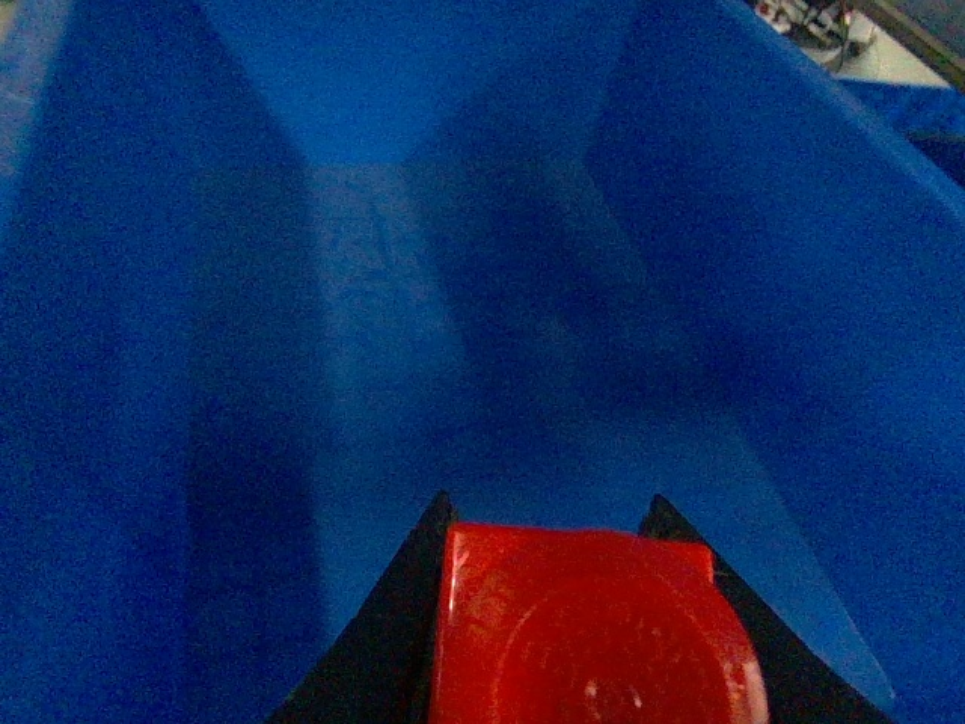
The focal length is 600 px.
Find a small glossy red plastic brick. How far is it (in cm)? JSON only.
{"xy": [567, 626], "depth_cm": 6.3}
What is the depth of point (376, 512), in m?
0.305
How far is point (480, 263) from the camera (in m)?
0.439
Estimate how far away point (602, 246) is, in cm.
46.8
